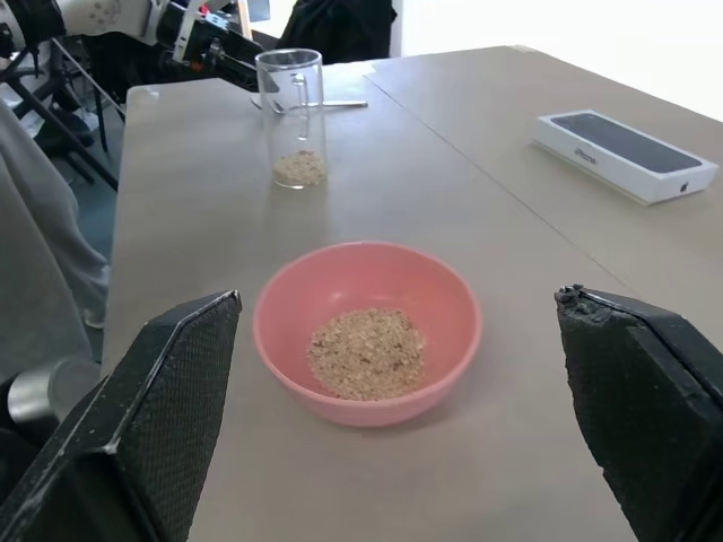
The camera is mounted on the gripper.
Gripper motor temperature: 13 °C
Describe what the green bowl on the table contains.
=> The bowl is pink; it holds beige, grainy flakes.
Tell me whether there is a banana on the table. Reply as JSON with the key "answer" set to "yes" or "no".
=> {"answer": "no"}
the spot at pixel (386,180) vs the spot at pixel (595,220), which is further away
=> The spot at pixel (386,180)
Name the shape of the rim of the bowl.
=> Round, like a circle.
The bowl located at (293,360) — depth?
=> ~11 in
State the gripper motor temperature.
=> 13 °C
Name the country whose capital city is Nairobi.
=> Nairobi is the capital of Kenya.
